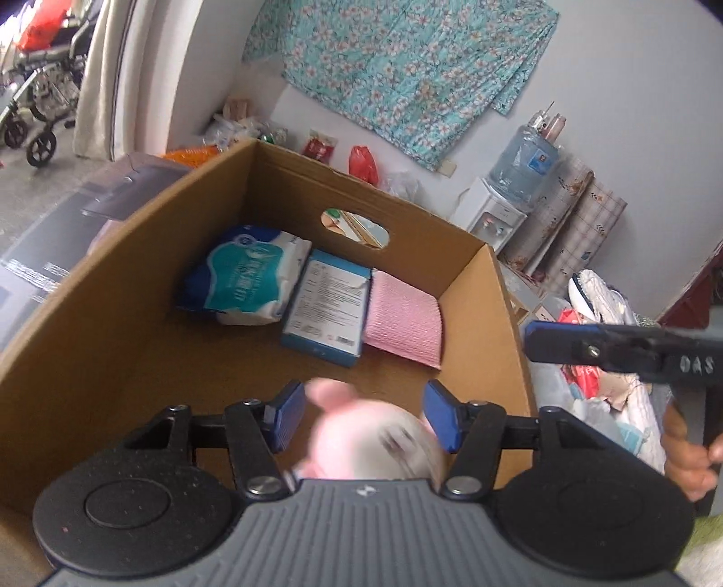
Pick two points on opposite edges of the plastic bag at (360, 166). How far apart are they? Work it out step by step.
Real size ≈ 14.4 cm
Endpoints: (348, 166), (376, 166)
Size in the image = 376 - 348 = 28 px
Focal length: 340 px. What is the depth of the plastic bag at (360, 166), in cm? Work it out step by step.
Depth = focal length · real size / size in the image = 340 · 14.4 / 28 = 174.9 cm
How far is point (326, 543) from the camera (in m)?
0.047
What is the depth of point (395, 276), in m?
0.392
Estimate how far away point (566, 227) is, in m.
1.701
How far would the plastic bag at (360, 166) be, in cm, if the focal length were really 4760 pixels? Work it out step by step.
Depth = focal length · real size / size in the image = 4760 · 14.4 / 28 = 2448.0 cm
